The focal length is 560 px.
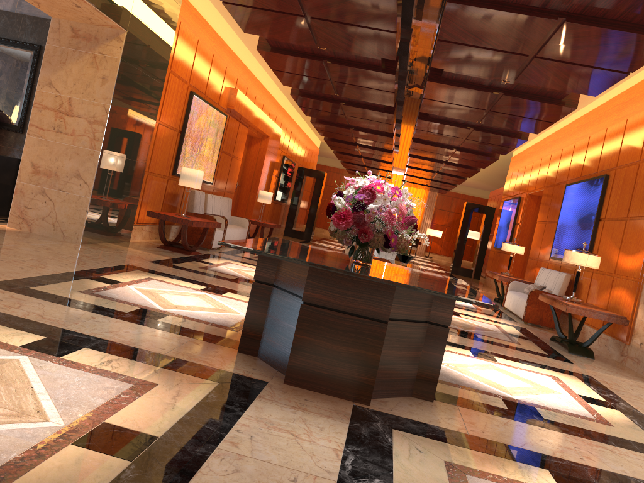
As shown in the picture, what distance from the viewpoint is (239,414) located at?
2.67 metres

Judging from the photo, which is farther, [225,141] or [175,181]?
[225,141]

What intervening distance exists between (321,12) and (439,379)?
4.30 m

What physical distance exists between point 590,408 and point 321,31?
517 cm

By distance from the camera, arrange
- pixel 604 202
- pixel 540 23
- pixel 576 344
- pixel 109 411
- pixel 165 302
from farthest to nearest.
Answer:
1. pixel 604 202
2. pixel 576 344
3. pixel 540 23
4. pixel 165 302
5. pixel 109 411

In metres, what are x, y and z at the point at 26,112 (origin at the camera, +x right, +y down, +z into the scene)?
(-4.37, -1.58, 8.24)

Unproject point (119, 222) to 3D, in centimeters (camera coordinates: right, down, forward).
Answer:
(-286, 5, 788)

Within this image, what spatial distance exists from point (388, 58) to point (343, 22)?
3.80ft

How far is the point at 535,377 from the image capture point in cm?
501

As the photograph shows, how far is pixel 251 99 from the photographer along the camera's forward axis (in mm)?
12945

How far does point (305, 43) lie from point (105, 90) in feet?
8.92

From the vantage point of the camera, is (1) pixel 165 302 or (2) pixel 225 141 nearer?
(1) pixel 165 302

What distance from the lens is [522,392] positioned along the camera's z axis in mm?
4336

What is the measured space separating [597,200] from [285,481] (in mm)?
8153

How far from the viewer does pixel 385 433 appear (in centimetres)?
284

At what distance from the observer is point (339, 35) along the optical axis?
705 cm

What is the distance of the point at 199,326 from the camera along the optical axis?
4.18 meters

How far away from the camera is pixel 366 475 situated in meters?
2.31

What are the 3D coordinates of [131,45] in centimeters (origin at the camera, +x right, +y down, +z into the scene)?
(-245, -223, 715)

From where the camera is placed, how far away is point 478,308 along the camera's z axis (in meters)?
9.76

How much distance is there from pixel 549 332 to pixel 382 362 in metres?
6.16

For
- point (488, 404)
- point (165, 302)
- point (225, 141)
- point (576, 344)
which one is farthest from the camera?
point (225, 141)

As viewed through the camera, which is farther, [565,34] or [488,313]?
[488,313]
